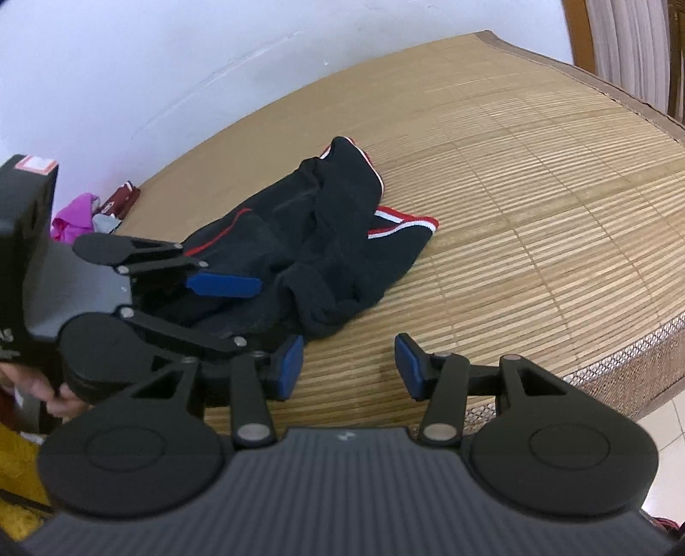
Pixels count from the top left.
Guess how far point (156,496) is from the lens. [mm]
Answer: 37 mm
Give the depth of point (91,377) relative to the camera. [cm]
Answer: 7.8 cm
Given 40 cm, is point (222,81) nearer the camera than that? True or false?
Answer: false
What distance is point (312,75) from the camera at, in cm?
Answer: 75.1 cm
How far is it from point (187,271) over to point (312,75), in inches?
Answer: 31.8 in
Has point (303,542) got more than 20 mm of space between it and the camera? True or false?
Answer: true
